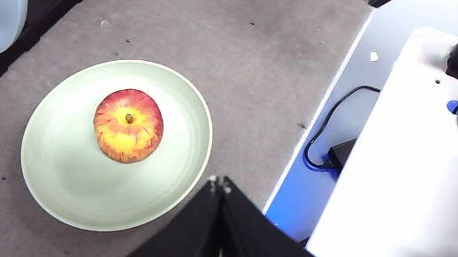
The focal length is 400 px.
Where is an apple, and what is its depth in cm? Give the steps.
Pixel: (127, 119)
Opposite edges: (120, 91), (137, 161)
Span in the image = √((137 - 120)² + (161 - 91)²) = 72 px
Physical span ≈ 7.4 cm
Distance = focal length × physical span / span in the image = 400 × 7.4 / 72 = 41.1 cm
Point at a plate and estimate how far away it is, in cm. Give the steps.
Pixel: (95, 192)
Opposite edges: (29, 188), (204, 101)
Span in the image = √((204 - 29)² + (188 - 101)²) = 195 px
Physical span ≈ 20.0 cm
Distance = focal length × physical span / span in the image = 400 × 20.0 / 195 = 41.0 cm
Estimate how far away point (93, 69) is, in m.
0.473
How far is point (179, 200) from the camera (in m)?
0.398
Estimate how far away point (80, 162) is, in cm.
43.8
